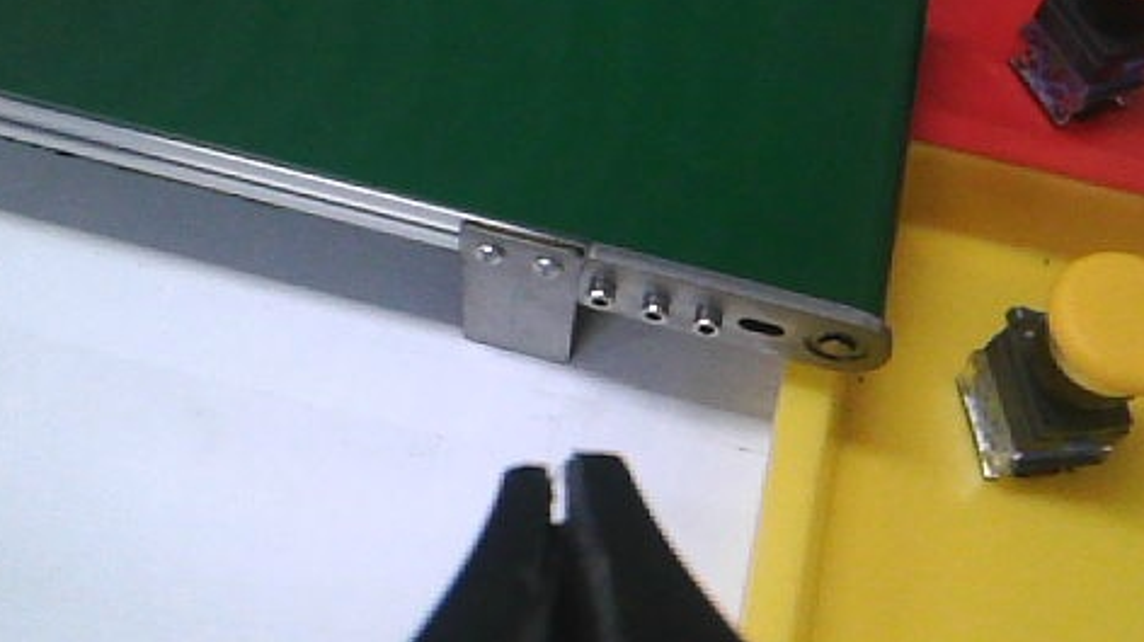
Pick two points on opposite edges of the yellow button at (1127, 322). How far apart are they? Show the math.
Physical size ≈ 3.6 cm
Edge pixels: (1127, 255), (1127, 396)
Size in the image = 396 - 255 = 141 px
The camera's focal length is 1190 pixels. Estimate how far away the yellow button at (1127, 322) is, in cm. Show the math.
Depth = focal length * physical size / size in the image = 1190 * 3.6 / 141 = 30.4 cm
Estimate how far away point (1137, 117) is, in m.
0.409
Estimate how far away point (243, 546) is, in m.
0.330
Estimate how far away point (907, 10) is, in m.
0.344
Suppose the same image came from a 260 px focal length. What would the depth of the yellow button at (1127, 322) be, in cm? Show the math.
Depth = focal length * physical size / size in the image = 260 * 3.6 / 141 = 6.6 cm
